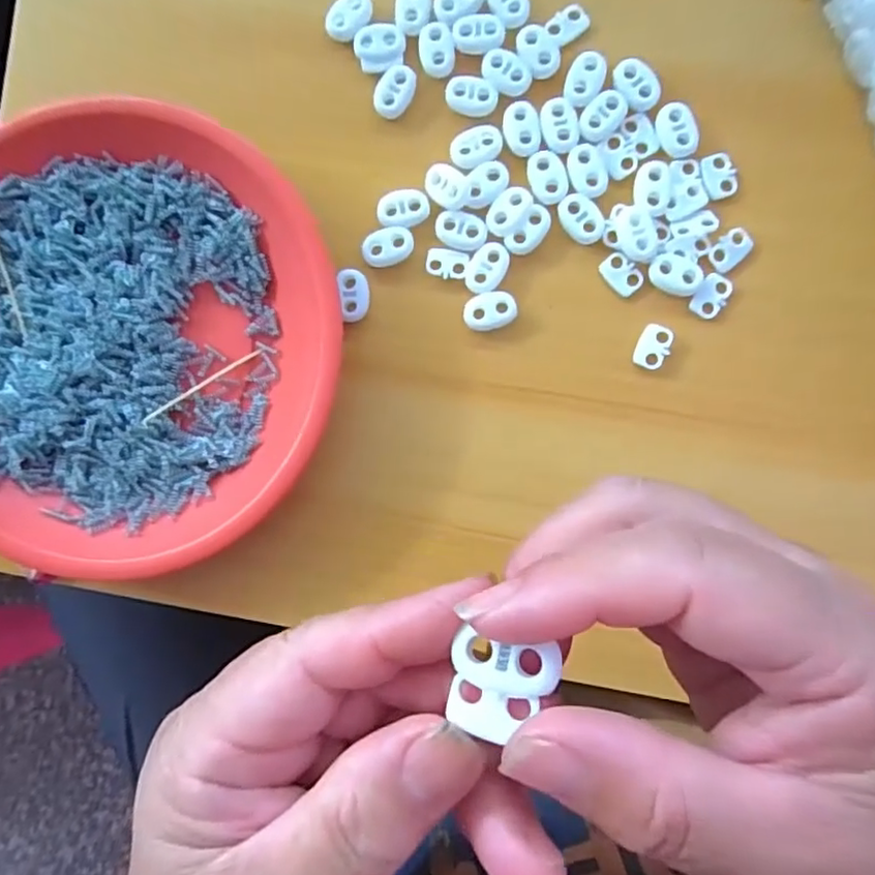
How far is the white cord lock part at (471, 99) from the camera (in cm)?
26.8
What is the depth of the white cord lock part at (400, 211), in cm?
27.0
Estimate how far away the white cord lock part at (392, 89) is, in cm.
27.2
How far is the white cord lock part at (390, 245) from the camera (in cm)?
27.3
